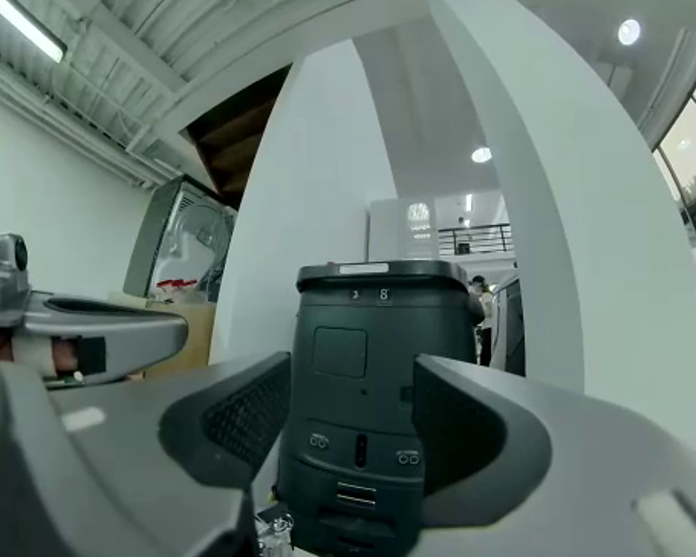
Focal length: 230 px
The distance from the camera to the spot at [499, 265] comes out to 433.4cm.
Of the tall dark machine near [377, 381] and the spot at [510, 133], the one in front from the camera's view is the spot at [510, 133].
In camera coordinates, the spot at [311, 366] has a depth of 63.7cm.
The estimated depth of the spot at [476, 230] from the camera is 534.0cm.
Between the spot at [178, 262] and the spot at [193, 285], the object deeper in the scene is the spot at [178, 262].
